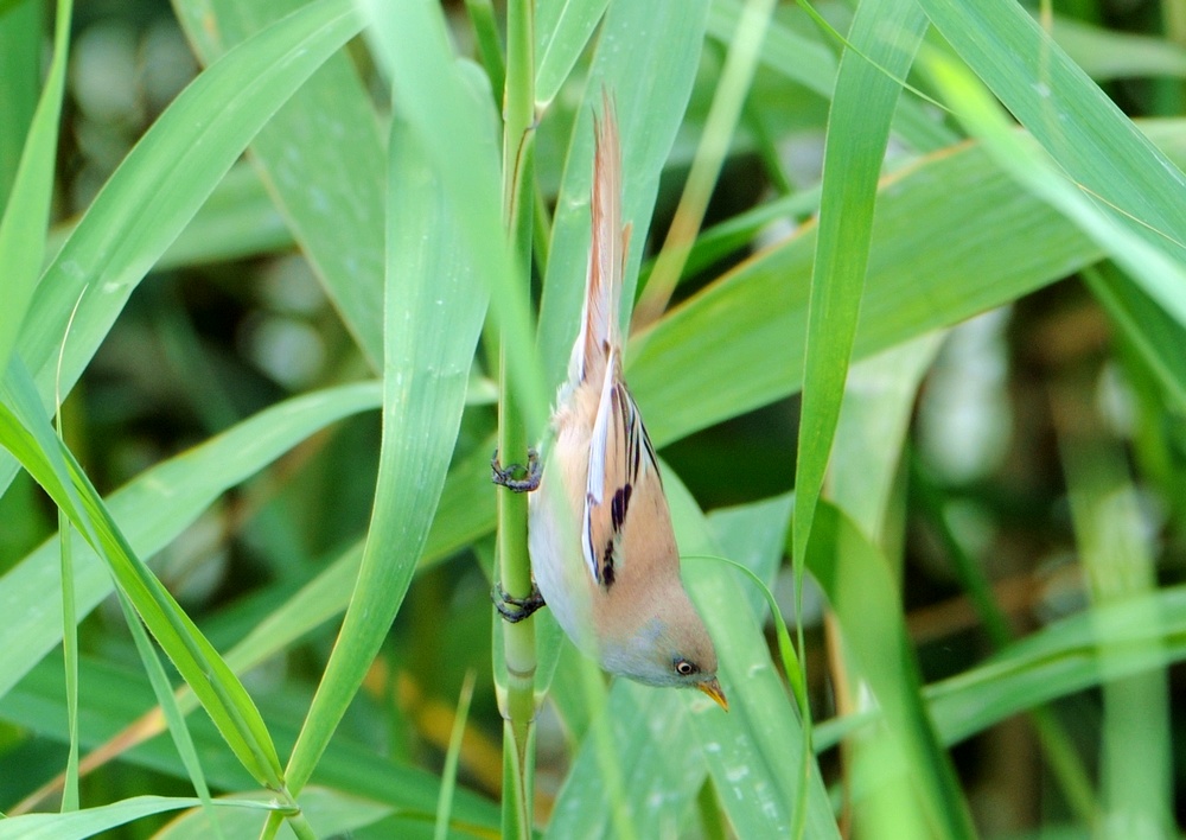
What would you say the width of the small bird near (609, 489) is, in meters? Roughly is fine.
~0.04 meters
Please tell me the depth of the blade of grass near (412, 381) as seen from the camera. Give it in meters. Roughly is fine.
~0.38 meters
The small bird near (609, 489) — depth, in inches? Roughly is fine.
~18 inches
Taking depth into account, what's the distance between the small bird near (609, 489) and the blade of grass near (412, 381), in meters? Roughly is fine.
~0.10 meters
